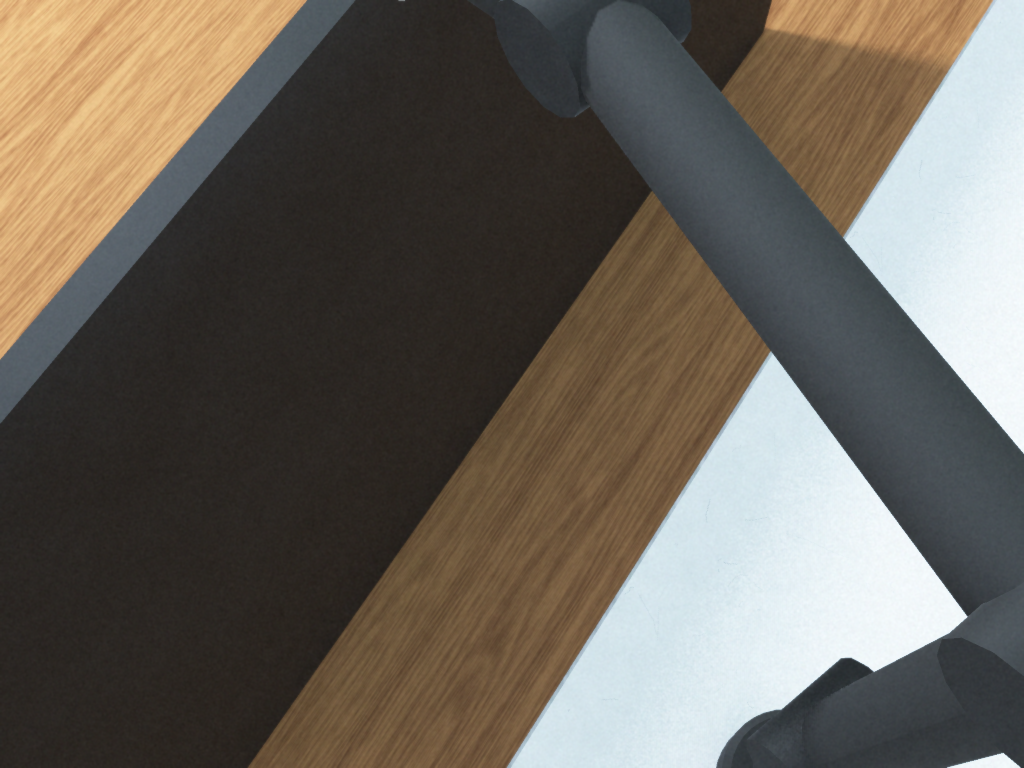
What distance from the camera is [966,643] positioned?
382mm

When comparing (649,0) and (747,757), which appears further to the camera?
(747,757)

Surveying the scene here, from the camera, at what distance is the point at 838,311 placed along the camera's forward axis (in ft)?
1.469

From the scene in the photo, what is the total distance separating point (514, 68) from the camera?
590 millimetres

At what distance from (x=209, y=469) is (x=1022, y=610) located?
1.979ft

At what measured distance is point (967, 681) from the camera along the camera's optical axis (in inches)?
15.63

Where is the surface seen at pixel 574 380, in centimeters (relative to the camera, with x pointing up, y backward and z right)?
(0.4, -155.9, 6.6)

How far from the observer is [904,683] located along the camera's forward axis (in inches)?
19.09

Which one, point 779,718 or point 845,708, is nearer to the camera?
point 845,708

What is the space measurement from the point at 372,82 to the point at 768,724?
399mm

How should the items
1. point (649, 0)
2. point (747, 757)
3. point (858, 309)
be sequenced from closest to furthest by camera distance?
point (858, 309) < point (649, 0) < point (747, 757)

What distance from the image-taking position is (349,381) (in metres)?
1.045

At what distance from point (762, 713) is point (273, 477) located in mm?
404

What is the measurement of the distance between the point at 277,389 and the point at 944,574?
0.581 meters

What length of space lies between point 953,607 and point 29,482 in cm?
48.8

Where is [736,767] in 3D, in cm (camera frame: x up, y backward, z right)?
(-19.2, -73.5, 11.3)

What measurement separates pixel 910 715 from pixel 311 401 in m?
0.587

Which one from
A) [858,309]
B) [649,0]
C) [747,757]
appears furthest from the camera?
[747,757]

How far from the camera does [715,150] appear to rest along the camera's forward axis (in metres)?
0.495

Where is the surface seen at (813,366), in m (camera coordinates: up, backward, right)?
(0.005, -0.449, 0.092)

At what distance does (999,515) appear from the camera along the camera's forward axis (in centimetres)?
39.9

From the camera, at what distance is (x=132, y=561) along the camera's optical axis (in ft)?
2.829

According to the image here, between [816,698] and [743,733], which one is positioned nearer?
[816,698]
